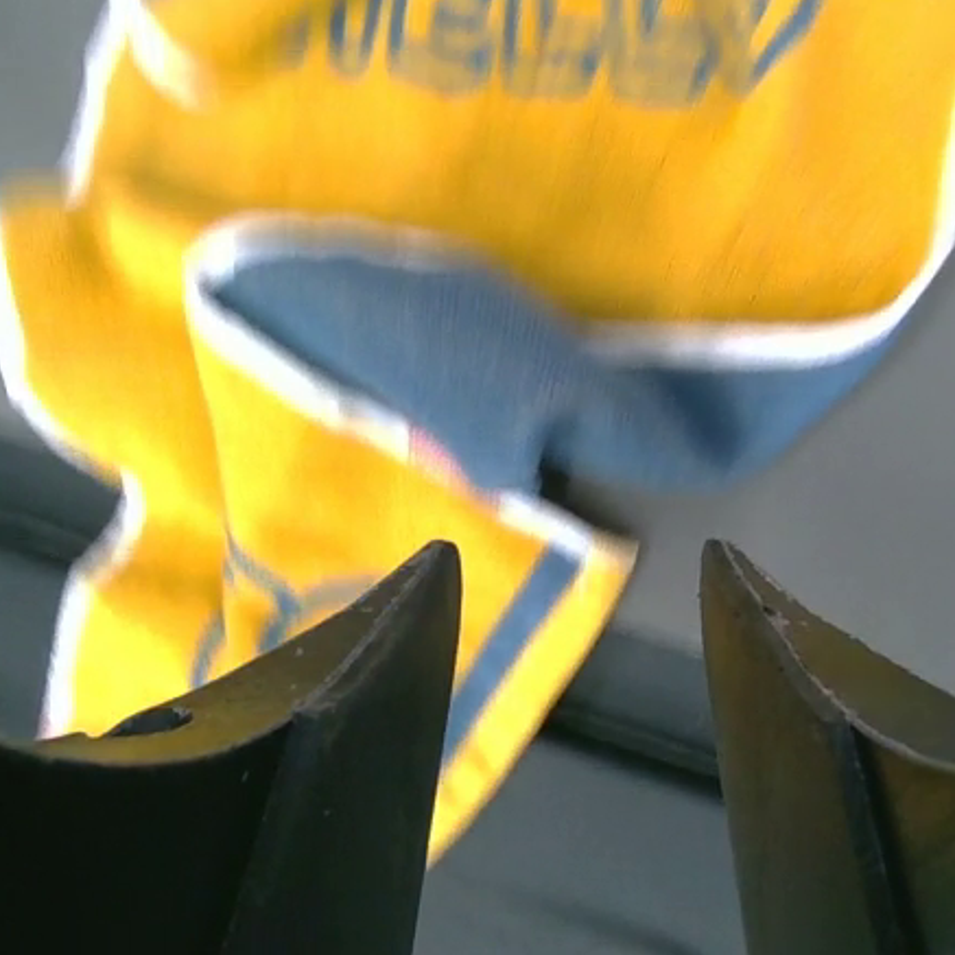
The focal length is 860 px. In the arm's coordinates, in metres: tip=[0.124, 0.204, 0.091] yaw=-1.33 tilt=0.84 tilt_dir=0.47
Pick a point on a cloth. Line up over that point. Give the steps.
Cloth: pixel (438, 204)
Where the gripper would land: (658, 498)
Error right in the image: about -0.061 m
Error up in the image: about 0.079 m
Image right, in the arm's axes = (cos(yaw), sin(yaw)) = (cos(-1.33), sin(-1.33)) = (0.238, -0.971)
Image up, in the arm's axes = (-sin(yaw), cos(yaw)) = (0.971, 0.238)
Move = error right * image right + error up * image up = -0.061 * (0.238, -0.971) + 0.079 * (0.971, 0.238) = (0.062, 0.078) m
New position = tip + move = (0.124, 0.204) + (0.062, 0.078) = (0.186, 0.282) m
Distance to move = sqrt(0.062^2 + 0.078^2) = 0.100 m
Already lined up (within 0.02 m)? 0.100 >= 0.02, so no
